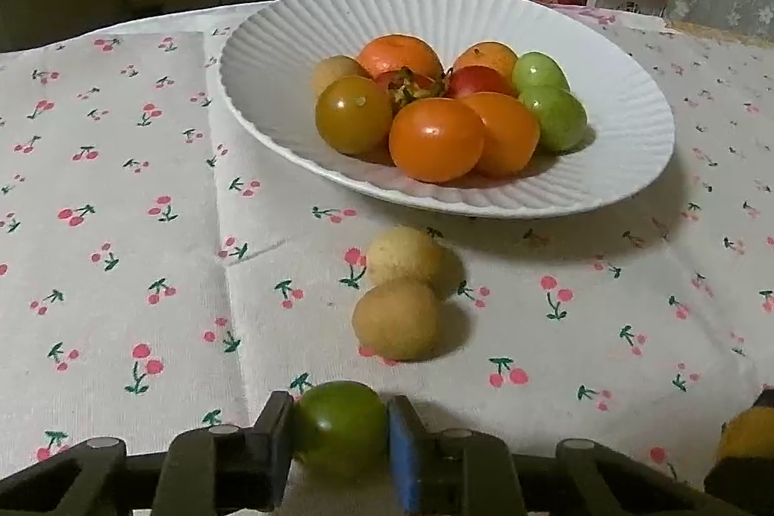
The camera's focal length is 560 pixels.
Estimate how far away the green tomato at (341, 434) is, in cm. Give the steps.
True span ≈ 2.7 cm
Opposite edges: (341, 381), (341, 482)
Span in pixels = 482 − 381 = 101 px
Depth = focal length × true span ÷ span in pixels = 560 × 2.7 ÷ 101 = 15.0 cm
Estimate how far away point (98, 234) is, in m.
0.216
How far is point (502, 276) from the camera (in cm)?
20.5
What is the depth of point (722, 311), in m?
0.199
